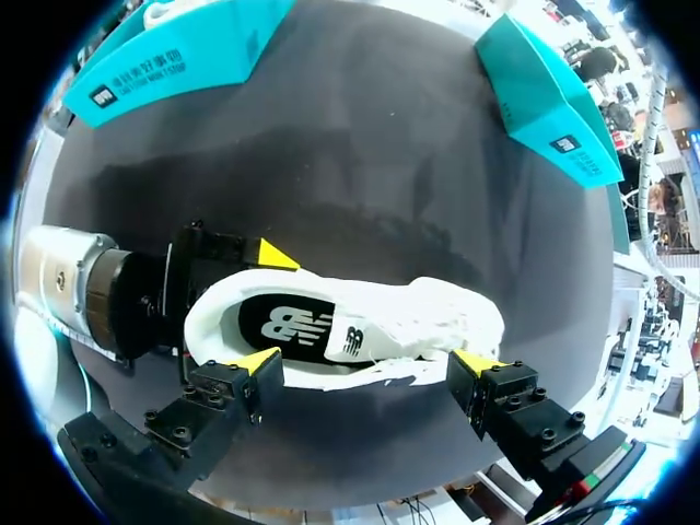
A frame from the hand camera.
Prompt: Check if the surface at (477, 420) is closer to camera than the surface at (424, 140). Yes or no?
Response: Yes.

Prompt: Could you work out the distance between the surface at (441, 224) and the surface at (424, 140)? Roughly is fine.
Response: Approx. 11 centimetres.

Prompt: Tell me the depth offset from the surface at (313, 263) to the surface at (504, 167). Roughly is fine.
Response: Approx. 6 centimetres.

Prompt: How long would a straight line from the surface at (313, 263) to the surface at (504, 167) be? Roughly is fine.
Response: Approx. 31 centimetres.

Prompt: what is distance of the surface at (361, 417) to the camera
Roughly is fine.
Response: Approx. 23 centimetres.

